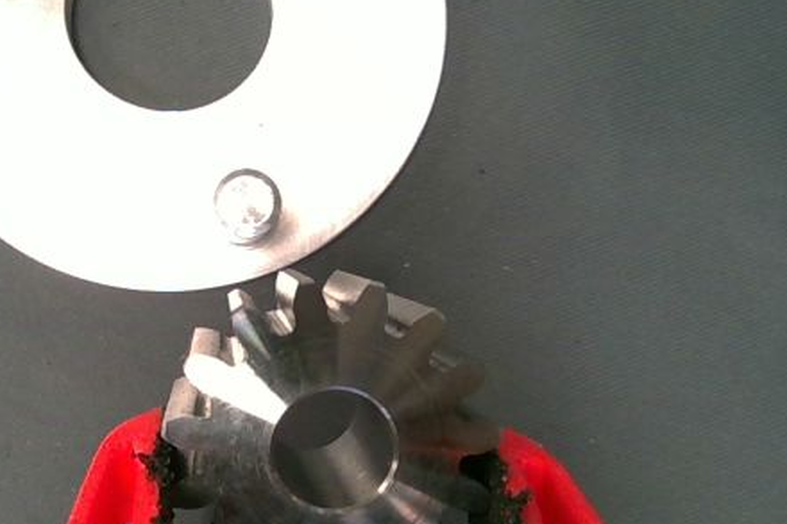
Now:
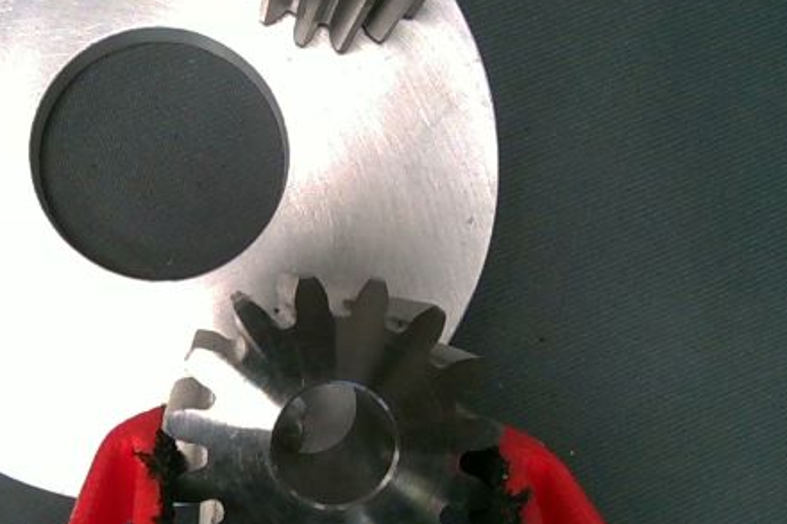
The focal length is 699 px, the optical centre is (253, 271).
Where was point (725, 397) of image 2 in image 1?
[638, 226]
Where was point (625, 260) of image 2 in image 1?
[555, 109]
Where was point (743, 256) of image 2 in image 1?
[656, 109]
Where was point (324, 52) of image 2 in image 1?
out of view
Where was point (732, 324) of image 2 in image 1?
[646, 165]
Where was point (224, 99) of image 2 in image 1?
out of view
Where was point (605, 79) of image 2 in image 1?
out of view
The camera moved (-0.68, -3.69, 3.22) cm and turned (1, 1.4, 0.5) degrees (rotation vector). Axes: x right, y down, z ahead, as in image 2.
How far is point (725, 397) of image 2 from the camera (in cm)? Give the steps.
Same point in image 1: (638, 226)
Lens distortion: small
With the camera's turn undone = (638, 226) rotated by (-1, -1.4, -0.5) degrees = (615, 236)
Parallax in y = 236 - 397 = -161 px
Pixels from centre = 236 - 271 = -35 px
Depth = (focal length * move down - pixels from centre * move ahead) / parallax = (699 * (-3.69) - (-35) * 3.22) / (-161) = (-2579.31 - (-112.7)) / (-161) = -2466.61 / (-161) = 15.3 cm
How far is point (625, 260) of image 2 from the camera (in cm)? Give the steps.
Same point in image 1: (555, 109)
Lens distortion: small
With the camera's turn undone = (555, 109) rotated by (-1, -1.4, -0.5) degrees = (532, 121)
Parallax in y = 121 - 260 = -139 px
Pixels from centre = 121 - 271 = -150 px
Depth = (focal length * move down - pixels from centre * move ahead) / parallax = (699 * (-3.69) - (-150) * 3.22) / (-139) = (-2579.31 - (-483)) / (-139) = -2096.31 / (-139) = 15.1 cm
